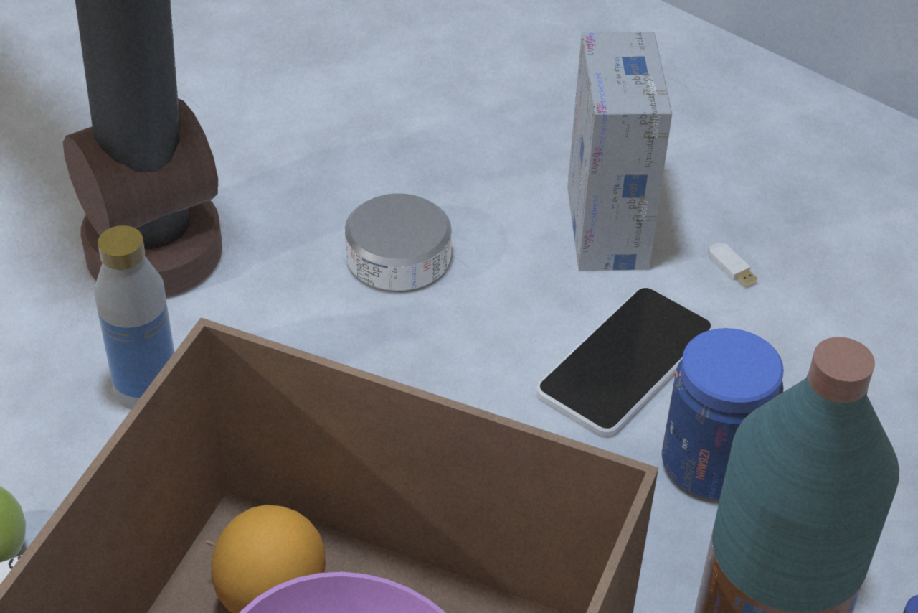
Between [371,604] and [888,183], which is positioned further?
[888,183]

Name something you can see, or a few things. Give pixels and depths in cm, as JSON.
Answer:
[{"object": "jar", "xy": [716, 404], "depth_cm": 103.3}, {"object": "bottle", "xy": [131, 314], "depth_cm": 107.7}]

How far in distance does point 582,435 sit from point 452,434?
21.4cm

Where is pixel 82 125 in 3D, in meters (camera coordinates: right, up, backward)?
(-0.332, 0.159, -1.379)

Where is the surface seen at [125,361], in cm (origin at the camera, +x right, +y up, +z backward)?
(-23.7, -3.9, -111.1)

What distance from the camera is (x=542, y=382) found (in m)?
1.165

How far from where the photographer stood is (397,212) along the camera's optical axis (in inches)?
49.39

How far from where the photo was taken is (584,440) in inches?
44.79

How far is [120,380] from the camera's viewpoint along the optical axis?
3.706 feet

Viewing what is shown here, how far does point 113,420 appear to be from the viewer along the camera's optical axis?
1.142 m

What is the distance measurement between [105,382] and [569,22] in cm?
59.8

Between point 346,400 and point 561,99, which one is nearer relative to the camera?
point 346,400

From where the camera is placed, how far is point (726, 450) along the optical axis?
41.64 inches

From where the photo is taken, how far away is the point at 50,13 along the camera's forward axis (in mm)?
1496

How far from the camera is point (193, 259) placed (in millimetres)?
1217

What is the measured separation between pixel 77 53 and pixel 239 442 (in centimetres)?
56.0

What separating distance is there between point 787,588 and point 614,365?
14.16 inches

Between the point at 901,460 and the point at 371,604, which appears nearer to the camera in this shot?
the point at 371,604
